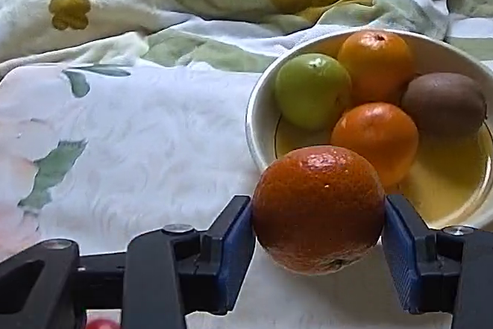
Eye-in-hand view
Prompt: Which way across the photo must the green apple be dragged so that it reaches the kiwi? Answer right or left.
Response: right

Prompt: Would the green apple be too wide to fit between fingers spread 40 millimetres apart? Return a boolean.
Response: true

